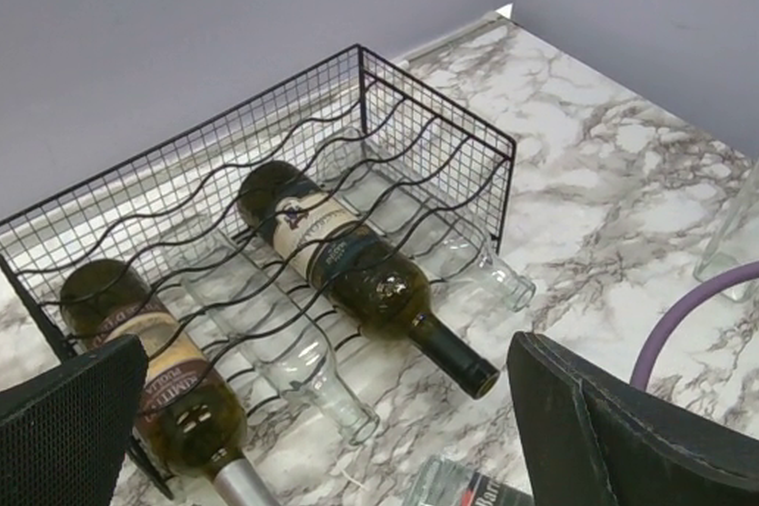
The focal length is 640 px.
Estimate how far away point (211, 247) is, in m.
0.633
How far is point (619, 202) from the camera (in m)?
0.670
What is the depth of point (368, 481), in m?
0.489
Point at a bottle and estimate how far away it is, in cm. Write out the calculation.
Position in the image: (191, 414)
Opposite edges: (146, 440), (223, 382)
Apparent size = sqrt((223 - 146)^2 + (440 - 382)^2) = 96 px
Actual size ≈ 6.7 cm
Depth = focal length * actual size / apparent size = 640 * 6.7 / 96 = 44.7 cm
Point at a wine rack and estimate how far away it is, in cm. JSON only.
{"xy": [352, 105], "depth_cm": 71.8}
